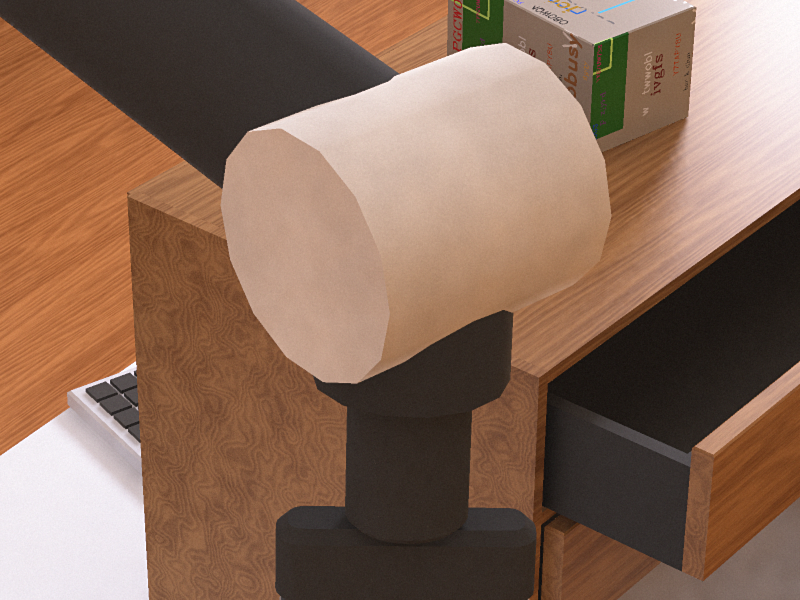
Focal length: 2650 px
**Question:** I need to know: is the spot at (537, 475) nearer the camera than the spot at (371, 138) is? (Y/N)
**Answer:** N

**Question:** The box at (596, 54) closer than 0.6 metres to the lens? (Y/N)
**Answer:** N

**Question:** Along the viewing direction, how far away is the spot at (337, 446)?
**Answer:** That's 1.4 metres.

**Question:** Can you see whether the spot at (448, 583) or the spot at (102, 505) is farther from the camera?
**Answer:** The spot at (102, 505) is deeper.

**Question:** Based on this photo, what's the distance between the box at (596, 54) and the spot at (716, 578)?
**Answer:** Around 0.3 metres.

